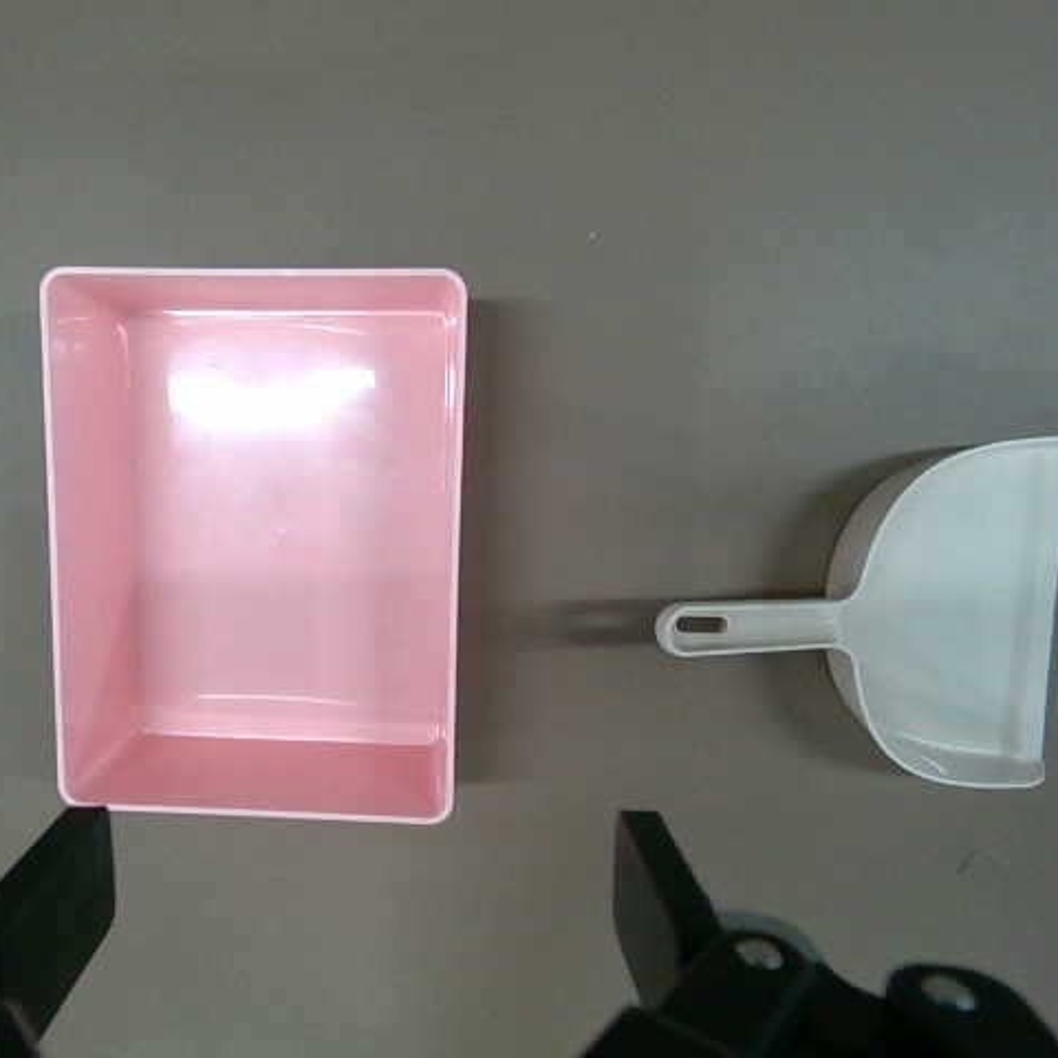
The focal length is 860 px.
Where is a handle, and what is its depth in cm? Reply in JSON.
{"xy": [691, 629], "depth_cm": 58.6}
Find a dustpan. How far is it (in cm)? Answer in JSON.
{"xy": [931, 622], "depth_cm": 57.4}
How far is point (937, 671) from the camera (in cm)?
57.9
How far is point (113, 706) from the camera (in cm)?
57.7
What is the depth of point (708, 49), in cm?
53.7
